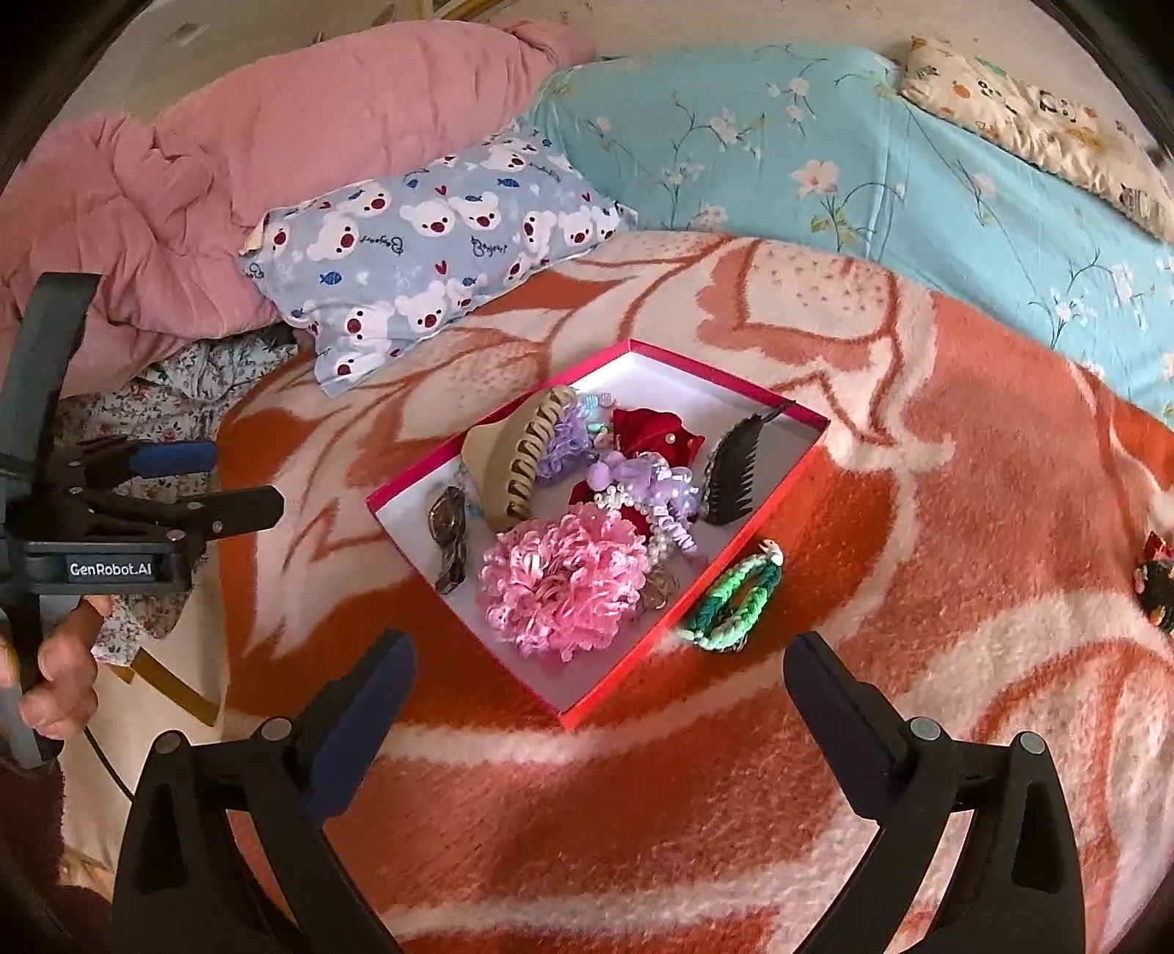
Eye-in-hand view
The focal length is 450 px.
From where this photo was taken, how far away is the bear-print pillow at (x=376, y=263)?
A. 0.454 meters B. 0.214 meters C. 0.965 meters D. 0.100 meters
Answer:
A
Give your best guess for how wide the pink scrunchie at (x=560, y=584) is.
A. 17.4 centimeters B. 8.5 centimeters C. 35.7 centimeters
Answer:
B
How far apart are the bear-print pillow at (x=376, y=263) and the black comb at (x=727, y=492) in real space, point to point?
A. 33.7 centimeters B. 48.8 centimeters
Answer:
B
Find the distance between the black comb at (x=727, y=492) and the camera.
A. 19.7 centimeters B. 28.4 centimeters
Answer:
B
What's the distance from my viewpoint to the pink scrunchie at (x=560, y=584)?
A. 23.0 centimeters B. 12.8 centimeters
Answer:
A
